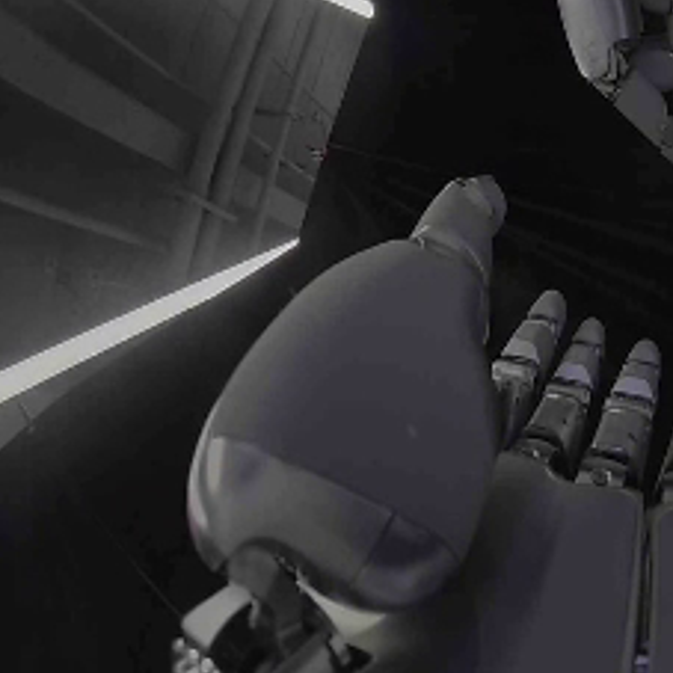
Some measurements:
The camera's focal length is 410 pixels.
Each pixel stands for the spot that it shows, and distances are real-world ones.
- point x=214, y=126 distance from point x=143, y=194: 54 cm
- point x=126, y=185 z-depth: 209 cm
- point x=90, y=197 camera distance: 198 cm
